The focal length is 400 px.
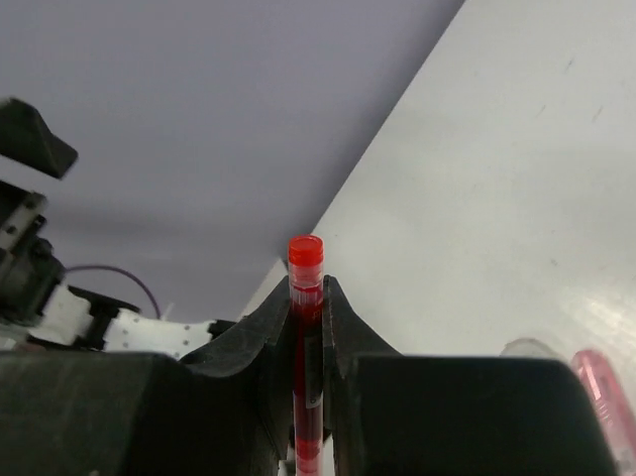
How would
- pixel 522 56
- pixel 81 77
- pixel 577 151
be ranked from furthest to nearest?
pixel 81 77 > pixel 522 56 > pixel 577 151

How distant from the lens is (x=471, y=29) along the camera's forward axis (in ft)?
1.982

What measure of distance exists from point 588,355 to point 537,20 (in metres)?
0.426

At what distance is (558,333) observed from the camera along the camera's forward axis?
1.012 feet

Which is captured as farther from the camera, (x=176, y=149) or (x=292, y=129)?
(x=292, y=129)

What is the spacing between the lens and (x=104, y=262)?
68.6cm

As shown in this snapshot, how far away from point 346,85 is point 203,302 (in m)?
0.487

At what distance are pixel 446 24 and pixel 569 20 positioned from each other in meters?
0.303

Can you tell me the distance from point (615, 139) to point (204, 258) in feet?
2.076

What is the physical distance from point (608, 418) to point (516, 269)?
0.142 m

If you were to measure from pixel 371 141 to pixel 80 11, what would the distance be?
0.492 m

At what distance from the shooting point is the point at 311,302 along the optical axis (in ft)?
0.371

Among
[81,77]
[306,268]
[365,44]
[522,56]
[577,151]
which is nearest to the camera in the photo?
[306,268]

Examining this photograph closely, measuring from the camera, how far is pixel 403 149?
0.612 m

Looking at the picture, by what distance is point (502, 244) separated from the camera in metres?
0.389

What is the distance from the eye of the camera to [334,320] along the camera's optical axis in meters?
0.099

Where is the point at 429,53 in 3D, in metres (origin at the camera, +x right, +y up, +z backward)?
(0.195, 0.321, -0.681)

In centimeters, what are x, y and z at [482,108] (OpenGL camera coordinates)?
(21.1, 16.7, -50.2)

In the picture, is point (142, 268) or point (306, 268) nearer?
point (306, 268)

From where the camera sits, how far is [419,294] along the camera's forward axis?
45.0 cm

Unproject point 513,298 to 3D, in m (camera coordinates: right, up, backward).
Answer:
(0.177, -0.054, -0.354)

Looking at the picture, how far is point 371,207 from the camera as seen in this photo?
0.615 meters

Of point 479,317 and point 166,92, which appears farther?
point 166,92
